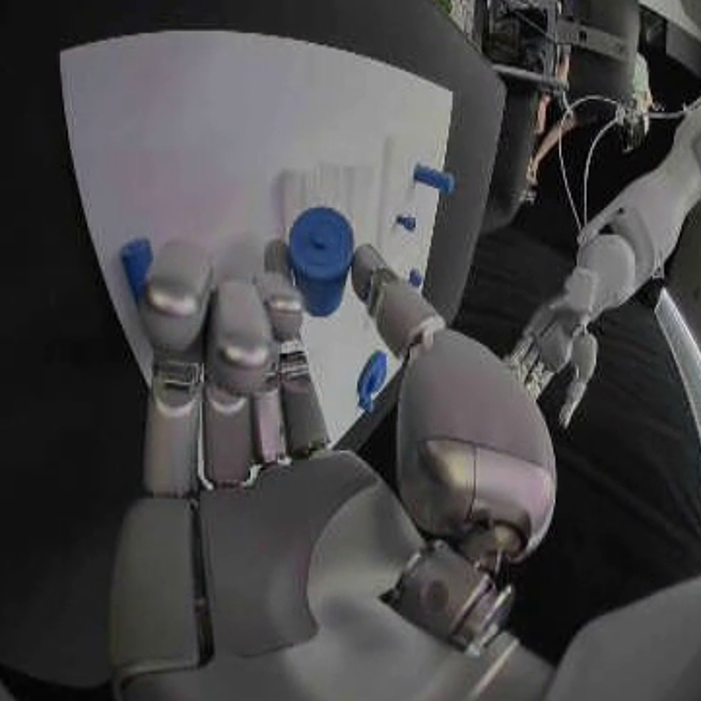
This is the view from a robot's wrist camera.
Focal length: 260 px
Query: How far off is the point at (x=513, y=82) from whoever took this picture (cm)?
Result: about 84.6 cm
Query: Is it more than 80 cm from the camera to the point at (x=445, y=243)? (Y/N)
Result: N
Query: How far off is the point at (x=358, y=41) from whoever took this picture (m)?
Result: about 0.133 m
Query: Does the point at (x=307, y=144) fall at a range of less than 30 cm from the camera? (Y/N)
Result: Y
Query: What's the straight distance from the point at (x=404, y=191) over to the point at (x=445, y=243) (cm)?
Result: about 23.5 cm
